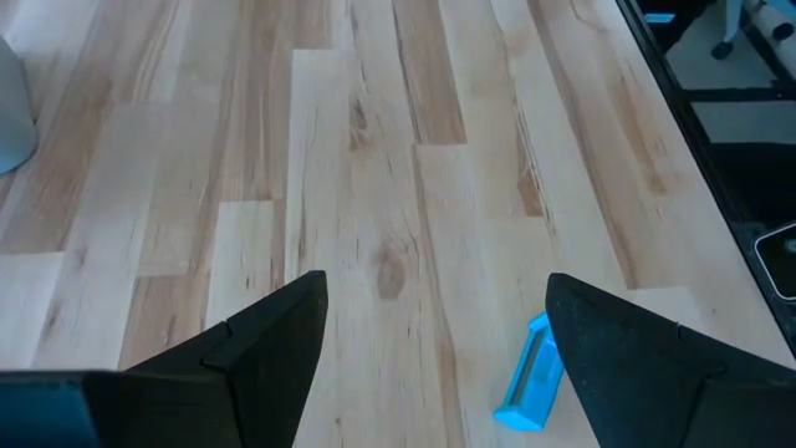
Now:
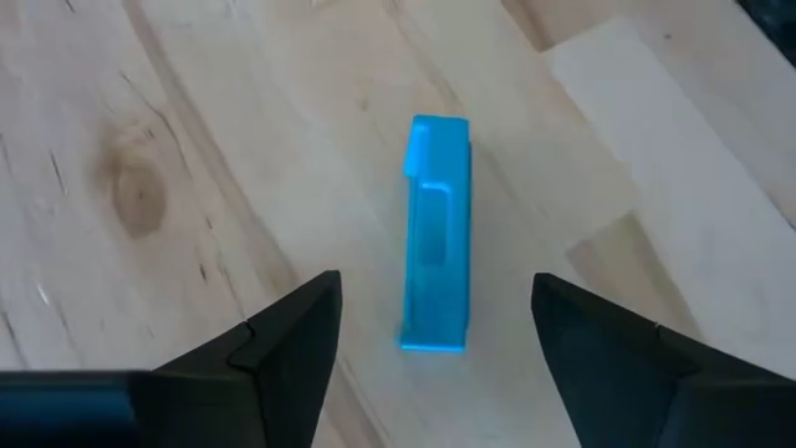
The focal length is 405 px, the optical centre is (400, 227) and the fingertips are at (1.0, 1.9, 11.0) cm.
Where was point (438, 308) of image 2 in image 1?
[535, 403]
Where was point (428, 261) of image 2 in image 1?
[537, 379]
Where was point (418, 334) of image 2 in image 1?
[521, 411]
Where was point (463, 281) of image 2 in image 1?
[551, 396]
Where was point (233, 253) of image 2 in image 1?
[426, 326]
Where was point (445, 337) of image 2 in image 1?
[533, 418]
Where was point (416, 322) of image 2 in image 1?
[521, 407]
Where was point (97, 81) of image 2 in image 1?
[390, 211]
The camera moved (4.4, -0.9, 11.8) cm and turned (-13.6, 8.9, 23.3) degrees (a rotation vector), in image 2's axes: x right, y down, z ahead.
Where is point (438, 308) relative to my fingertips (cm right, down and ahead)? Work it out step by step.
In image 1: (535, 403)
Lens distortion: small
Corrected for the turn = (535, 403) rotated by (13.6, -8.9, -23.3) degrees = (498, 247)
Disparity in y = 247 - 308 = -61 px
Pixels from centre = 247 - 227 = 20 px
Depth = (focal length * move down - pixels from centre * move ahead) / disparity = (405 * (-0.9) - 20 * 11.8) / (-61) = (-364.5 - 236) / (-61) = -600.5 / (-61) = 9.8 cm
Right of the camera = (x - centre x) * depth / focal length = (438 - 400) * 9.8 / 405 = 0.9 cm
Down from the camera = (y - centre y) * depth / focal length = (308 - 227) * 9.8 / 405 = 2.0 cm
From the fingertips = (right, down, depth) - fingertips = (0.9, 2.0, 9.8) - (1.0, 1.9, 11.0) = (-0.1, 0.1, -1.2) cm
Is that point where the fingertips would close? yes
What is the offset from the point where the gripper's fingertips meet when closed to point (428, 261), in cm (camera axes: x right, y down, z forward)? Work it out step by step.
In image 1: (537, 379)
Lens distortion: small
Corrected for the turn = (537, 379) rotated by (13.6, -8.9, -23.3) degrees = (493, 227)
Disparity in x = 493 - 428 = 65 px
Pixels from centre = 493 - 400 = 93 px
Depth = (focal length * move right - pixels from centre * move ahead) / disparity = (405 * 4.4 - 93 * 11.8) / 65 = (1782 - 1097.4) / 65 = 684.6 / 65 = 10.5 cm
Right of the camera = (x - centre x) * depth / focal length = (428 - 400) * 10.5 / 405 = 0.7 cm
Down from the camera = (y - centre y) * depth / focal length = (261 - 227) * 10.5 / 405 = 0.9 cm
From the fingertips = (right, down, depth) - fingertips = (0.7, 0.9, 10.5) - (1.0, 1.9, 11.0) = (-0.3, -1.0, -0.5) cm
Is that point where the fingertips would close? maybe
